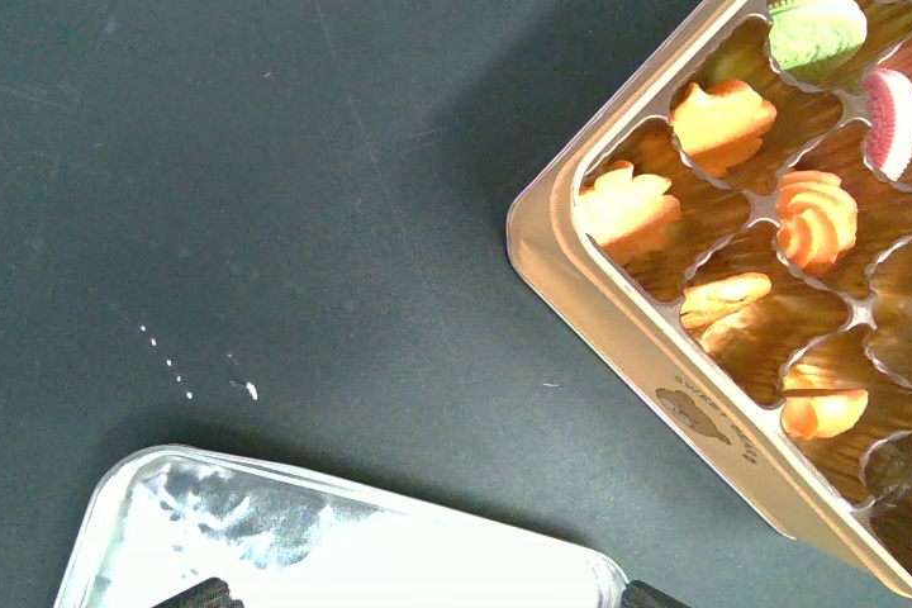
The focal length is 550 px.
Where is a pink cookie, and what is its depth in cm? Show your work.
Position in the image: (893, 94)
Edge pixels: (893, 71), (893, 179)
Span in the image = 179 - 71 = 108 px
True span ≈ 3.5 cm
Distance = focal length × true span / span in the image = 550 × 3.5 / 108 = 17.8 cm
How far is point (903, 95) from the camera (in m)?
0.173
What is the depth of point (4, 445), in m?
0.173
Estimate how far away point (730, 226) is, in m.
0.161
